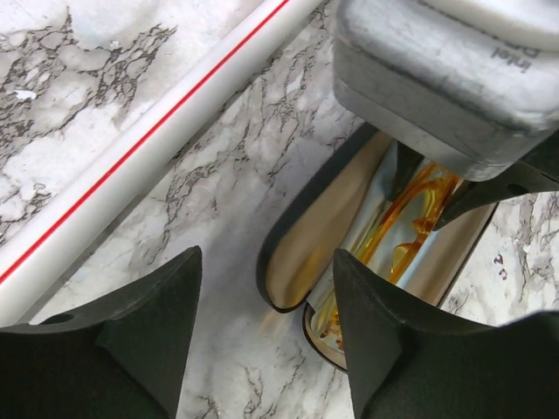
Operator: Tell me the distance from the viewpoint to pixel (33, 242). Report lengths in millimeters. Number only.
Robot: 141
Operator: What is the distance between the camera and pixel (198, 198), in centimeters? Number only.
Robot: 19.6
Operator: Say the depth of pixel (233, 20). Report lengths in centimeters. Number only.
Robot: 22.7
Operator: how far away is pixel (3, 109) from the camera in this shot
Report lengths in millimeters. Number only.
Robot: 172
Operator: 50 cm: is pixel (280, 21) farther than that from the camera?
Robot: No.
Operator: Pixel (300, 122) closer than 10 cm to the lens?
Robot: No.
